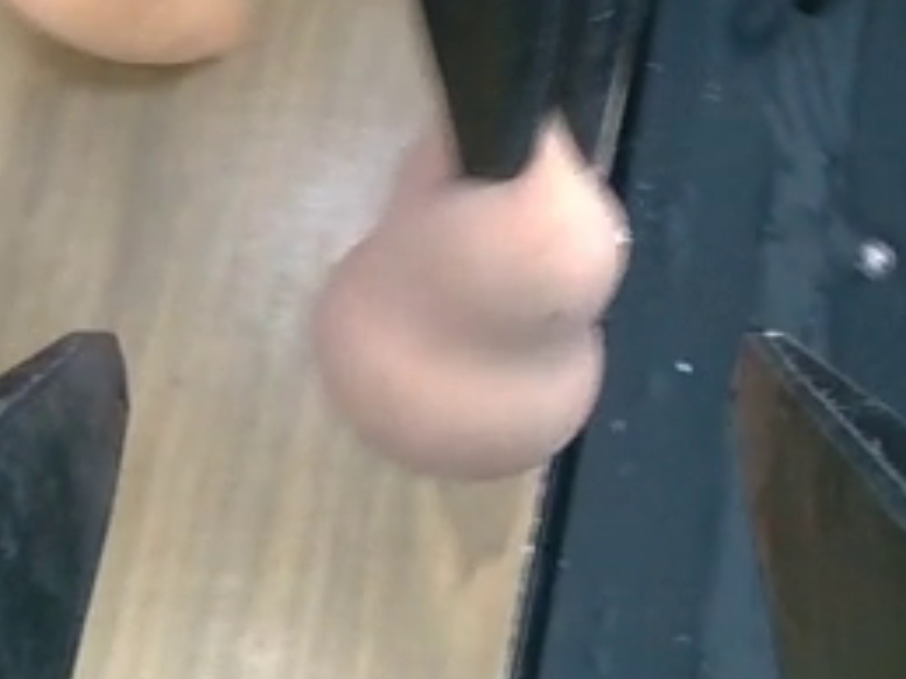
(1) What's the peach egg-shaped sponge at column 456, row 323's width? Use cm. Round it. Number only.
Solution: 3
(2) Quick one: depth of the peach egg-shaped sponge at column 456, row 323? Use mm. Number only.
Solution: 162
